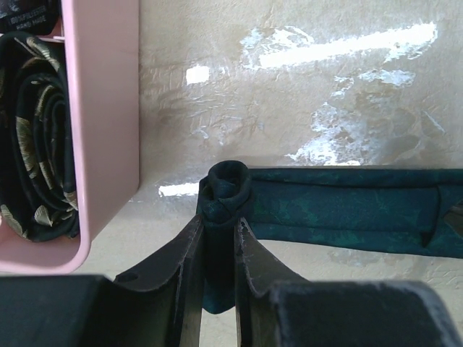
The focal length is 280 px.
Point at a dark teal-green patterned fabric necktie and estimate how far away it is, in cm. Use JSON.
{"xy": [37, 176], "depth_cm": 16.9}
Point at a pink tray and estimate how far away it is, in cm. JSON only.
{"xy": [100, 36], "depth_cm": 13.4}
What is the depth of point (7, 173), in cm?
15.9
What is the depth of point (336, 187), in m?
0.201
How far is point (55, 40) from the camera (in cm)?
12.4
